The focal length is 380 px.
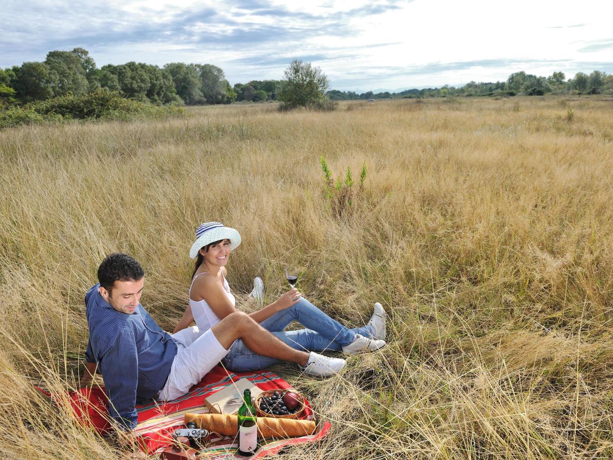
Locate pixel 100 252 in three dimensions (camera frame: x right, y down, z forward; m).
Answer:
(-2.05, 0.23, 3.75)

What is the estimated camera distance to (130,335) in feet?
6.90

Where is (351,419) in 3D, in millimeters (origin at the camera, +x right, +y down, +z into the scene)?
(279, 1163, 2334)

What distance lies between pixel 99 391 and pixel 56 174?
14.8 ft

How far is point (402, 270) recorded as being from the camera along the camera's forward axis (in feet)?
11.8

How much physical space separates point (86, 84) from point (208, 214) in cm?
5549

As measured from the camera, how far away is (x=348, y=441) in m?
2.20

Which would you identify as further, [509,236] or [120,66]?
[120,66]

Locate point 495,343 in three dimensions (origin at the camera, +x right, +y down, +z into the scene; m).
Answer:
(1.41, 0.85, 2.86)

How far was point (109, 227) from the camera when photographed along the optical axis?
447 cm

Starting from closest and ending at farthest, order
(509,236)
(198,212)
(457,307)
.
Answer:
(457,307)
(509,236)
(198,212)

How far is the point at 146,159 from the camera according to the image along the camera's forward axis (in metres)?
6.99

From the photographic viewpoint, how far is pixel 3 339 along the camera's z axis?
2.75 m

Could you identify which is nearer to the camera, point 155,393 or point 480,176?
point 155,393

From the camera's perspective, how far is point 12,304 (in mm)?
3037

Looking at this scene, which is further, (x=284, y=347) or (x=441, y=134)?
(x=441, y=134)

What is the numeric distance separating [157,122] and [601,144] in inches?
451

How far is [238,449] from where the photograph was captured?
2065 mm

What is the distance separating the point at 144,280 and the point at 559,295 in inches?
149

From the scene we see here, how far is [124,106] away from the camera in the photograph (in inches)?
618

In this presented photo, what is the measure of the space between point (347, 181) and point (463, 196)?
1551mm

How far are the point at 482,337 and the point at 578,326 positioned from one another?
811 millimetres

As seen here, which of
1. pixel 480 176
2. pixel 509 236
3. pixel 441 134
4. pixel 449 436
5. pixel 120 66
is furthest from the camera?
pixel 120 66
